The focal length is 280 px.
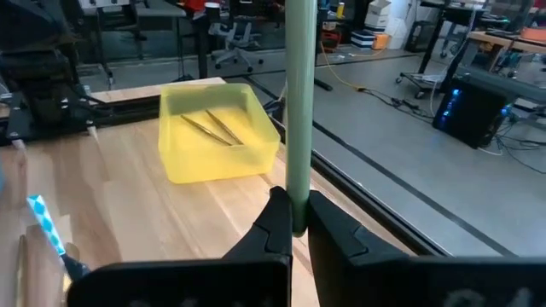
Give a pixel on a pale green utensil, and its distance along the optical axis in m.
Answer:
(299, 95), 0.091 m

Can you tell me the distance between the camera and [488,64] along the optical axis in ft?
9.11

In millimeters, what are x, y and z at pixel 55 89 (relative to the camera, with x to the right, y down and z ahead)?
(-384, -109, 471)

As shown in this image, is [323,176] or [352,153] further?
[352,153]

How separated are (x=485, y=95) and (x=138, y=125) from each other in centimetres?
280.0

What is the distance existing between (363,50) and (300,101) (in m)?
5.36

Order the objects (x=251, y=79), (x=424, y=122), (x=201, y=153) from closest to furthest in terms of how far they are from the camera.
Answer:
(x=201, y=153) → (x=424, y=122) → (x=251, y=79)

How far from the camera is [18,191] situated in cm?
38.3

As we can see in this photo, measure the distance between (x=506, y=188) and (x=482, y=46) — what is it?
1.58m

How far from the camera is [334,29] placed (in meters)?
4.38

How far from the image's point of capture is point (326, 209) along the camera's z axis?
0.283ft

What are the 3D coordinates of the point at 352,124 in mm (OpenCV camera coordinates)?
(705, -276, 2611)

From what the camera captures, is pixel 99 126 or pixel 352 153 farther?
pixel 352 153

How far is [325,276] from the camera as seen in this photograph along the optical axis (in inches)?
2.95

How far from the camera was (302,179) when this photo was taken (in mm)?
98

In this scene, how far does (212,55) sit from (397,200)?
8.905 feet

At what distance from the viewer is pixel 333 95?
3159 millimetres

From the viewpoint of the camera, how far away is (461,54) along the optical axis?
292.3cm
